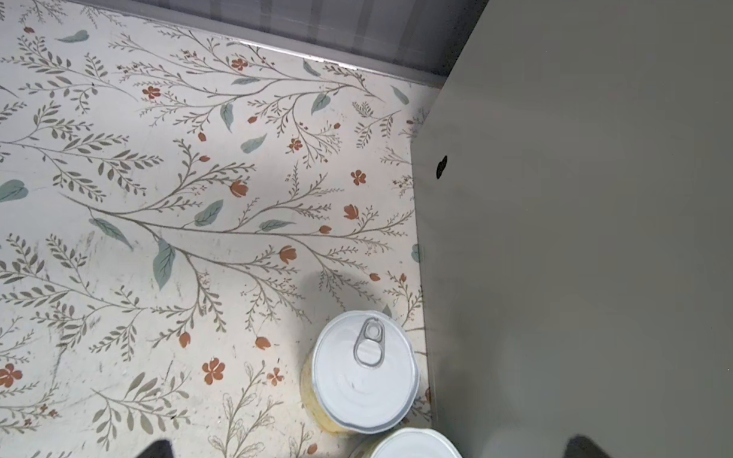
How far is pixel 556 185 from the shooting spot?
0.698 feet

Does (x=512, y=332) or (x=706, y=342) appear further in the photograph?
(x=512, y=332)

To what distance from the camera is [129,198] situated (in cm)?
34.0

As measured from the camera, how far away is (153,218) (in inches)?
13.30

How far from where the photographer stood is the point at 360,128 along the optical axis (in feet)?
1.45

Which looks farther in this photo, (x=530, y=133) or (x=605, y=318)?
(x=530, y=133)

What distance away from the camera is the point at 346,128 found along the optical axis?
435mm

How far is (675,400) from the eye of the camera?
0.463 feet

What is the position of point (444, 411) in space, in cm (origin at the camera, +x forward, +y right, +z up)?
(30.9, 6.0, -13.1)

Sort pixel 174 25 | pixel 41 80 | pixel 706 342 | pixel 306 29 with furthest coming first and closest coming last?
1. pixel 306 29
2. pixel 174 25
3. pixel 41 80
4. pixel 706 342

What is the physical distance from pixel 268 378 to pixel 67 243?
183mm

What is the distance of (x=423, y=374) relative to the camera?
0.34m

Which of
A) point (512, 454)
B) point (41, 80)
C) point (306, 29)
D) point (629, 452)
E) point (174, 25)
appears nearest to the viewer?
point (629, 452)

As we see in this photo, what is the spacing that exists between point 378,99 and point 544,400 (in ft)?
1.15

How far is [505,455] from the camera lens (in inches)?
9.12

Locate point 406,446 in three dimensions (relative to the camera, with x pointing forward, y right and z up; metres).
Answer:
(0.256, 0.026, -0.129)

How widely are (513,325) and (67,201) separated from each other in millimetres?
347

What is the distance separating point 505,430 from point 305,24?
1.485 feet

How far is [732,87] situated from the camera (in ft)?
0.43

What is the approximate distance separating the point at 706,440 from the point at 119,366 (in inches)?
12.87

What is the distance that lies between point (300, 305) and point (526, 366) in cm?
18.7

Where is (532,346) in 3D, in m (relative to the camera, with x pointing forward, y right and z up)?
(0.219, 0.090, -0.060)

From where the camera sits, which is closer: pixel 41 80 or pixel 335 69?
pixel 41 80
